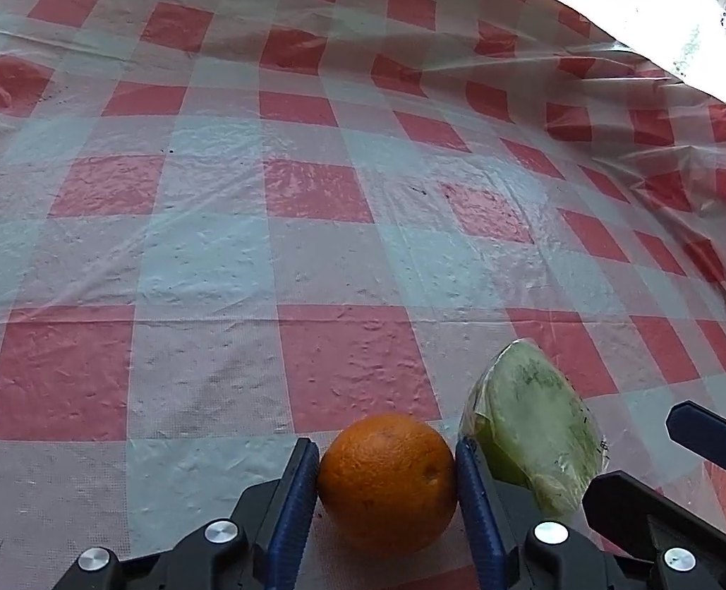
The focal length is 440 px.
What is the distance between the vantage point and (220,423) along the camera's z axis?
0.132 meters

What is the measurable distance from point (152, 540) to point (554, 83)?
574 mm

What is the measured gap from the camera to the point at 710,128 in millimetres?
367

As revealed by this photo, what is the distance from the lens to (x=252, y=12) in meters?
0.342

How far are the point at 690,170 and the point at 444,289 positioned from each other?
1.347 ft

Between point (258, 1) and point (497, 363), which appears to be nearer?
point (497, 363)

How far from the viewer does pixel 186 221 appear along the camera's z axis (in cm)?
19.0

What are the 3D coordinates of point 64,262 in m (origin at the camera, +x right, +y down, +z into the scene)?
(-0.127, -0.017, 0.154)

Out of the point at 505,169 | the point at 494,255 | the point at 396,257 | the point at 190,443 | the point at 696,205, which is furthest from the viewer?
the point at 696,205

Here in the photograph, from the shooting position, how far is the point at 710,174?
1.185 feet

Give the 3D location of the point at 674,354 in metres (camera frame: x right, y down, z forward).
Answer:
(0.215, 0.036, 0.244)

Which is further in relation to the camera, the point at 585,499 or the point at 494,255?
the point at 494,255

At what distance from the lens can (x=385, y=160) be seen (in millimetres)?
280

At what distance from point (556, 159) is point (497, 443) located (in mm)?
386

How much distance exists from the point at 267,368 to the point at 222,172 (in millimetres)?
124

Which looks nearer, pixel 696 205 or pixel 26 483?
pixel 26 483

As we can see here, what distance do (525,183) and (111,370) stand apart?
1.050 ft

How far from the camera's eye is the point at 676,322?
276 mm

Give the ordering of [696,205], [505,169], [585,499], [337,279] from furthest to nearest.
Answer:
[696,205] → [505,169] → [337,279] → [585,499]

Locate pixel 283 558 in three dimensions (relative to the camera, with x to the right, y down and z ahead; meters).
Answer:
(-0.016, 0.050, 0.072)

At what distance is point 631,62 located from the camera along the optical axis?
451mm

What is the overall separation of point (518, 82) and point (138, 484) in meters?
0.527

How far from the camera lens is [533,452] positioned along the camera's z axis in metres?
0.116
